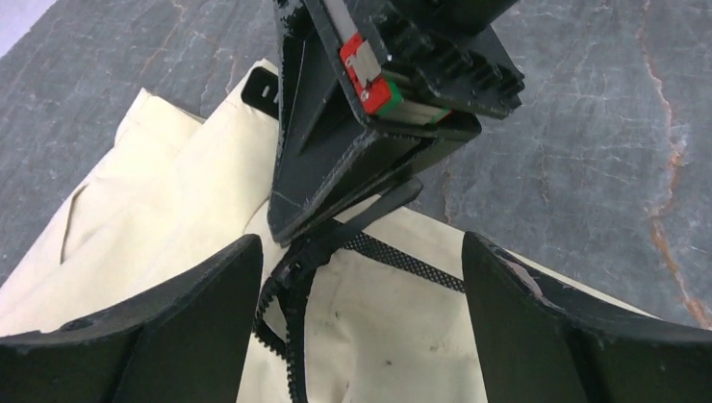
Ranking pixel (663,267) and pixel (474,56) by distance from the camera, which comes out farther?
Pixel (663,267).

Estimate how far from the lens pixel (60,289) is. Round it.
About 27 cm.

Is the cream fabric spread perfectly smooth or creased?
The cream fabric is creased.

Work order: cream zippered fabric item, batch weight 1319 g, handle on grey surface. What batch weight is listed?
1319 g

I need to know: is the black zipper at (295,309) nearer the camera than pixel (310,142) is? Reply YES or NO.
NO.

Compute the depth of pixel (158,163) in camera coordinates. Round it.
About 30 cm.

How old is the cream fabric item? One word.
Unknown

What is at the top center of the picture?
It is a black mechanical gripper with a red, white and green patch on it.

